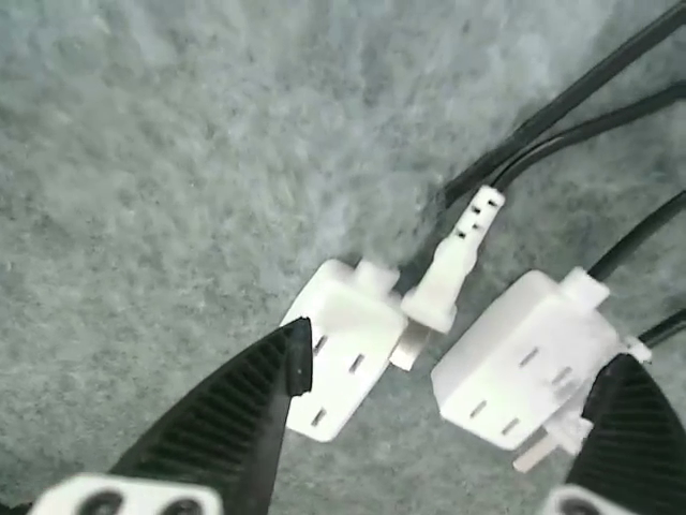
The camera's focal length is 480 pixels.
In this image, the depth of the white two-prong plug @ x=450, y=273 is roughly 128 millimeters.
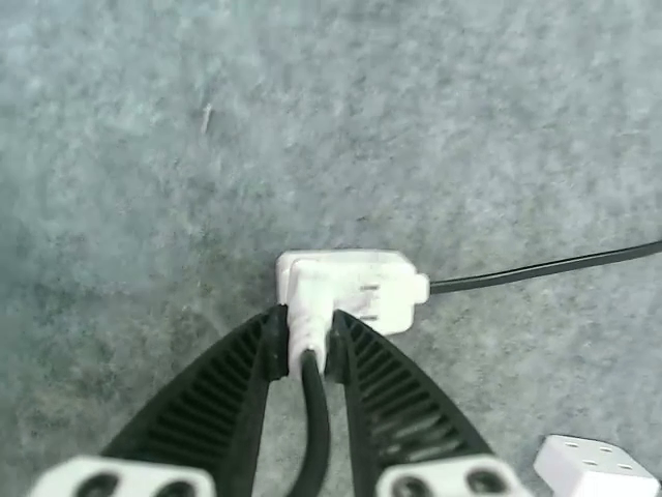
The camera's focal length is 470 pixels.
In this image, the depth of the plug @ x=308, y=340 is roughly 123 millimeters.
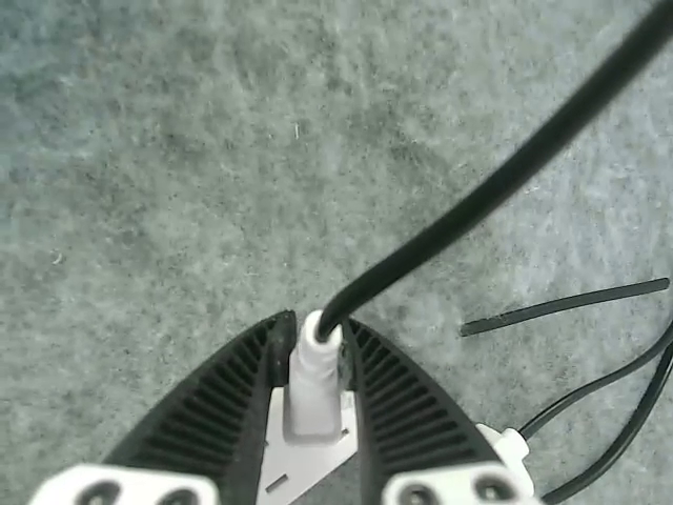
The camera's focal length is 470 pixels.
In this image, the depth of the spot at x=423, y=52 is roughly 165 millimeters.
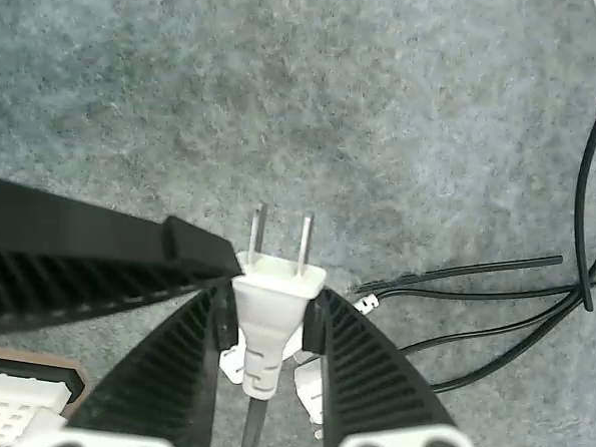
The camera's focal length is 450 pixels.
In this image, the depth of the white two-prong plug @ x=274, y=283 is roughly 110 millimeters.
